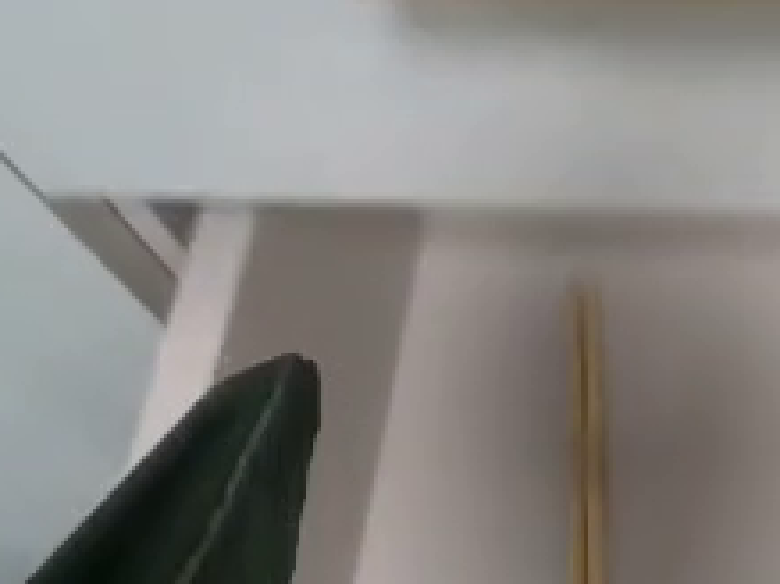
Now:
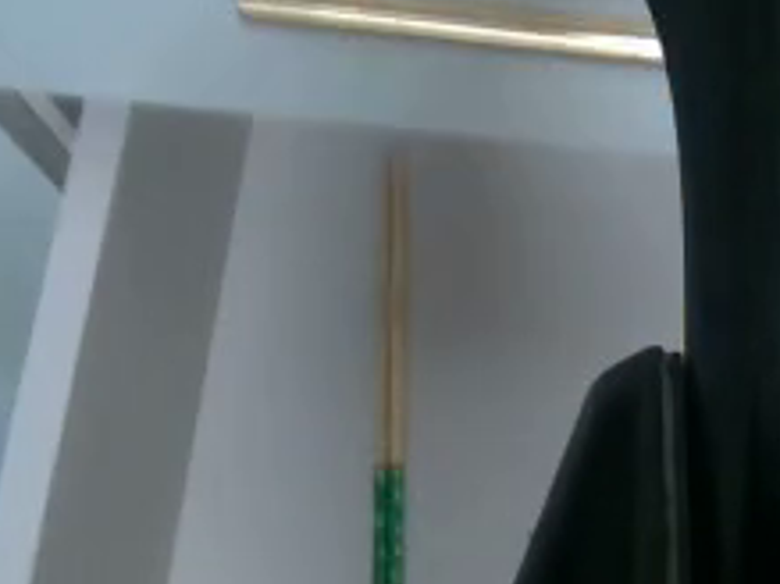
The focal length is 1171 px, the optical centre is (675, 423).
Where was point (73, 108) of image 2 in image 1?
[182, 221]
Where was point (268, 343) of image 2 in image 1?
[437, 522]
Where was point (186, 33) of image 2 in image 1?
[296, 66]
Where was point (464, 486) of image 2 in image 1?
out of view
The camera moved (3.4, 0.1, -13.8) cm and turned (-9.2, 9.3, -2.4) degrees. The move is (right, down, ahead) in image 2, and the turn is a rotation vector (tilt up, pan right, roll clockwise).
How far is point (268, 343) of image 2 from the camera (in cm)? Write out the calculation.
In image 1: (437, 522)
Lens distortion: small
With the camera's turn undone = (437, 522) rotated by (9.2, -9.3, 2.4) degrees = (230, 319)
Shift in x = 230 − 268 = -38 px
Pixels from centre = 230 − 675 = -445 px
Depth = (focal length × move right − pixels from centre × move ahead) / shift = (1171 × 3.4 − (-445) × (-13.8)) / (-38) = (3981.4 − 6141) / (-38) = -2159.6 / (-38) = 56.8 cm
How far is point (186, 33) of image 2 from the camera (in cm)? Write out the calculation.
In image 1: (296, 66)
Lens distortion: small
With the camera's turn undone = (296, 66) rotated by (9.2, -9.3, 2.4) degrees = (58, -210)
Shift in y = -210 − 33 = -243 px
Pixels from centre = -210 − 423 = -633 px
Depth = (focal length × move down − pixels from centre × move ahead) / shift = (1171 × 0.1 − (-633) × (-13.8)) / (-243) = (117.1 − 8735.4) / (-243) = -8618.3 / (-243) = 35.5 cm
